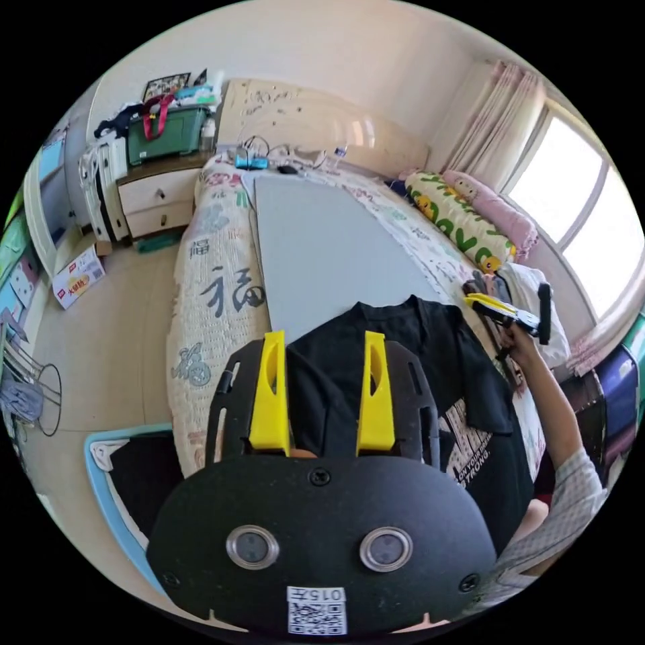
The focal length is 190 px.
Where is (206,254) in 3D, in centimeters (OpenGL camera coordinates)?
(-22.5, 13.9, -29.8)

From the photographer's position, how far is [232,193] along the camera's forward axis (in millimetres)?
450

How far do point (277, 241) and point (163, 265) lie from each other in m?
0.84

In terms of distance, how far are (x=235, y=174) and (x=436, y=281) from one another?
2.701ft

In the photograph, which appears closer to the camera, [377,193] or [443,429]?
[443,429]

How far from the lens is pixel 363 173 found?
1199 millimetres

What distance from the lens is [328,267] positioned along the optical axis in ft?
1.13

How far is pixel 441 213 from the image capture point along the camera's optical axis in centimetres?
86.4

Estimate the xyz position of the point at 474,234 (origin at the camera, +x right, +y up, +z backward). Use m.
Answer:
(0.799, 0.504, -0.747)

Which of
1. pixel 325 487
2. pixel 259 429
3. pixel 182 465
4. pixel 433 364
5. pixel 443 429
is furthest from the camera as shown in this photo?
pixel 433 364

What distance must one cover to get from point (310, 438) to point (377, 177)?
1.77m

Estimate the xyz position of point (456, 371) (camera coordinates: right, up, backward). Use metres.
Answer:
(0.238, -0.078, -0.288)

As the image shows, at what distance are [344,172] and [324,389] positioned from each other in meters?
1.37

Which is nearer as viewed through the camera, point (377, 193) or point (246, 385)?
point (246, 385)

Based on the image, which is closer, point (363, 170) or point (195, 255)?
point (195, 255)

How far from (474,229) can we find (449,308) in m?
0.81

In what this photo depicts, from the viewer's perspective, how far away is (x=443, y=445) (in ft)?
0.66

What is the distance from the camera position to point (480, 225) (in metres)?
0.73

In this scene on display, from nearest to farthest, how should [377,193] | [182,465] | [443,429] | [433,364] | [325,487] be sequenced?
1. [325,487]
2. [182,465]
3. [443,429]
4. [433,364]
5. [377,193]

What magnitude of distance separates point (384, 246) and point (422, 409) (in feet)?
1.63

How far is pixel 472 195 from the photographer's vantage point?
782 millimetres

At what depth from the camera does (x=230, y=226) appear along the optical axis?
0.36 meters

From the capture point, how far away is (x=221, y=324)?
238mm
